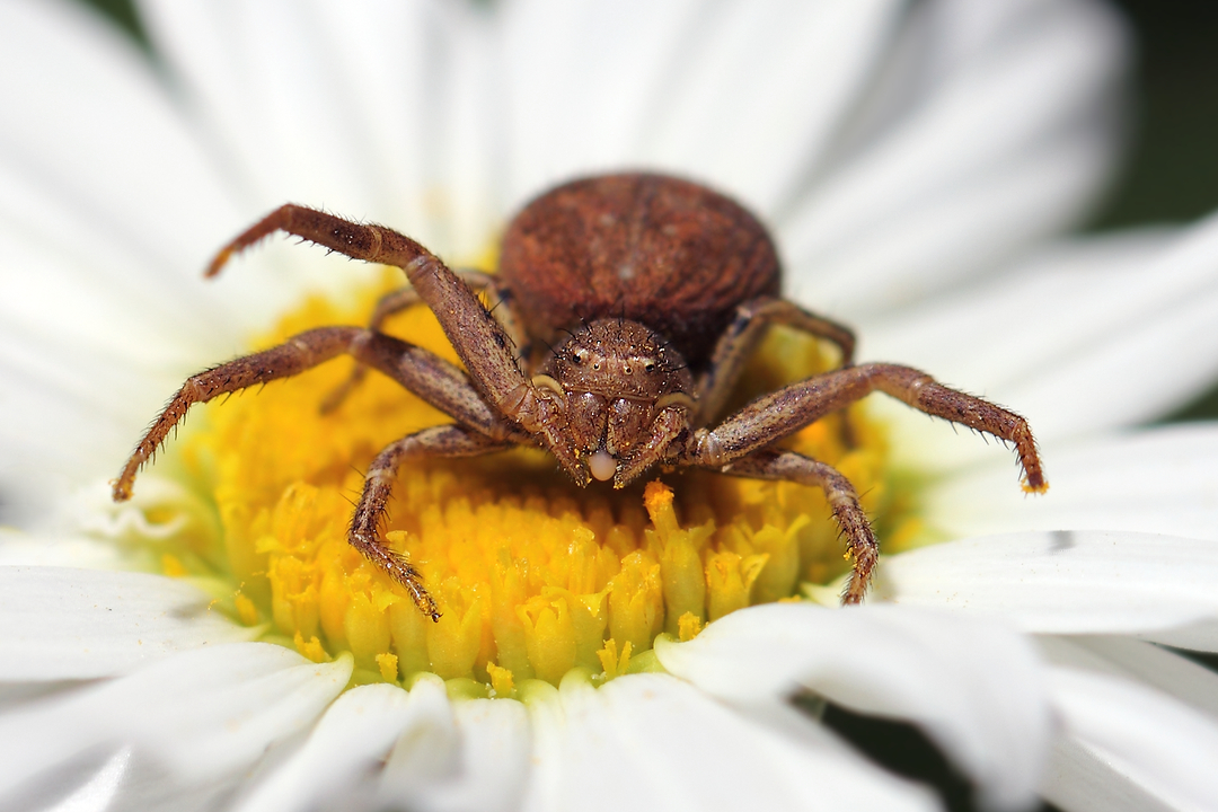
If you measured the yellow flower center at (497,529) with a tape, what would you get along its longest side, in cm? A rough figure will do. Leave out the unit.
1
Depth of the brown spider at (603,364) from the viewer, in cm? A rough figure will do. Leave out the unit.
3
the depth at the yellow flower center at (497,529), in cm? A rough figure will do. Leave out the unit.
3
